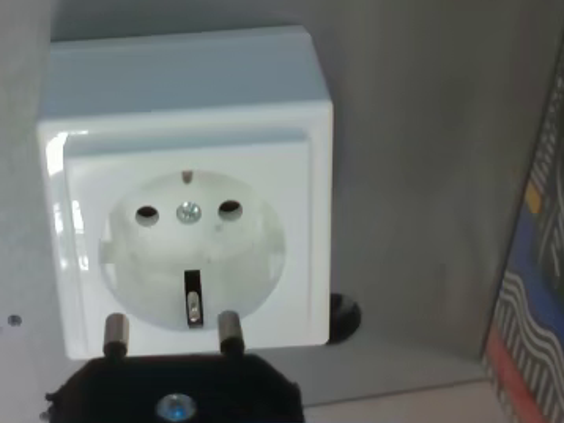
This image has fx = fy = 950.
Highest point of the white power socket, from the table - 4.9 centimeters.
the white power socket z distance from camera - 20.5 centimeters.
